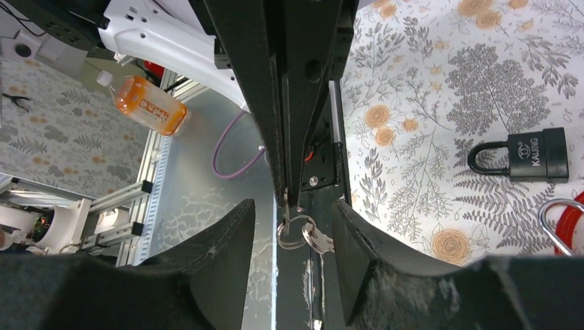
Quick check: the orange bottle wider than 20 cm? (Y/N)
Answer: N.
